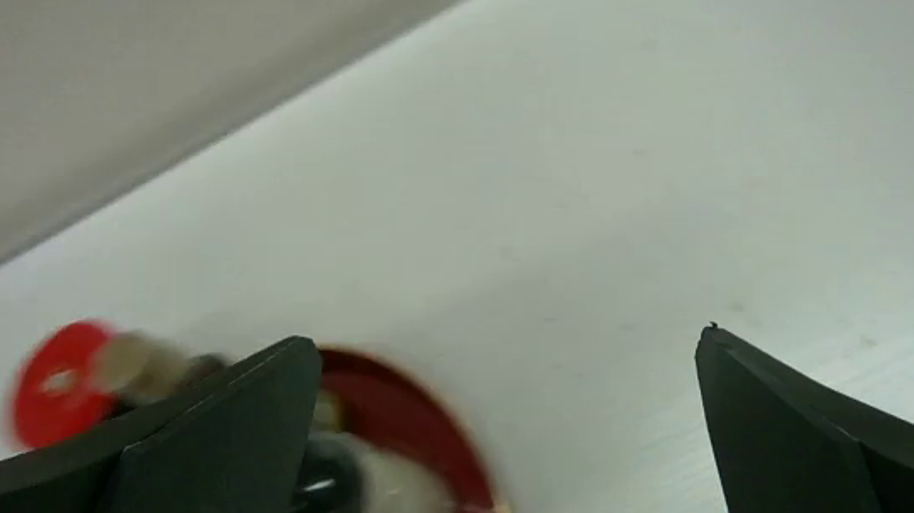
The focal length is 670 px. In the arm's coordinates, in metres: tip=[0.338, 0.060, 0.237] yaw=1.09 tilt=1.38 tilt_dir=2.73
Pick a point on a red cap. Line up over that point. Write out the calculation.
Red cap: at (61, 385)
Going straight down, the gripper lands at: (678, 498)
Error right in the picture ≈ -0.261 m
Error up in the picture ≈ 0.047 m
Picture right, in the arm's axes = (cos(yaw), sin(yaw)) = (cos(1.09), sin(1.09)) = (0.462, 0.887)
Picture up, in the arm's axes = (-sin(yaw), cos(yaw)) = (-0.887, 0.462)
Move = error right * picture right + error up * picture up = -0.261 * (0.462, 0.887) + 0.047 * (-0.887, 0.462) = (-0.162, -0.210) m
Target = tip + move = (0.338, 0.060) + (-0.162, -0.210) = (0.176, -0.150) m
Length of the move = sqrt((-0.162)^2 + (-0.210)^2) = 0.265 m
Lined up already (within 0.02 m)? 0.265 >= 0.02, so no
